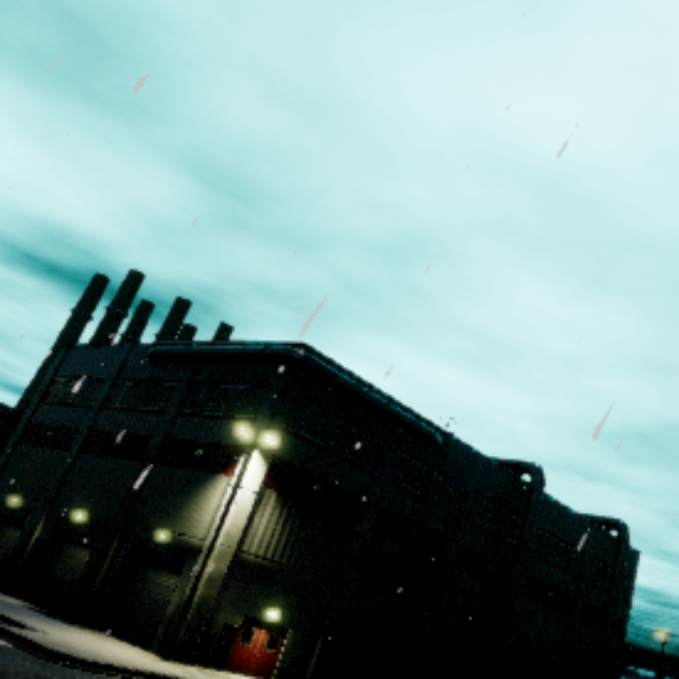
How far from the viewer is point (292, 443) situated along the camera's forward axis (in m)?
41.2

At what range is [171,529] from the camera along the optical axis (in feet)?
136

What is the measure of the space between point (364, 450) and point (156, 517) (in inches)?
418

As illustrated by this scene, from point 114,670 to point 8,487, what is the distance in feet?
91.1

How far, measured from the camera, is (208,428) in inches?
1712

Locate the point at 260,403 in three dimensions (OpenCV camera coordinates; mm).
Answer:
(-3449, 3174, 41687)

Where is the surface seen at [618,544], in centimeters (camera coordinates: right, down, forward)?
(2228, 1637, 6082)

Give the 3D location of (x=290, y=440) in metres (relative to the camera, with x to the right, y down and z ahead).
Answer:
(-1.96, 4.98, 41.11)

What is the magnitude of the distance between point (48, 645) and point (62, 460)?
2241 centimetres

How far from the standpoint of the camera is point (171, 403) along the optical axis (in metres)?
46.7

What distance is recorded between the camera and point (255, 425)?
4052 cm

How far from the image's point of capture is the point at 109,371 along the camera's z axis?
5333 cm

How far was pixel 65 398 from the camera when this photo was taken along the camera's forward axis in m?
56.3

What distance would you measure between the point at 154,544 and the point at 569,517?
100.0 feet

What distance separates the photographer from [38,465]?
54.0m

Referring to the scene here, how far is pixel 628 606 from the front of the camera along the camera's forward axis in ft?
209
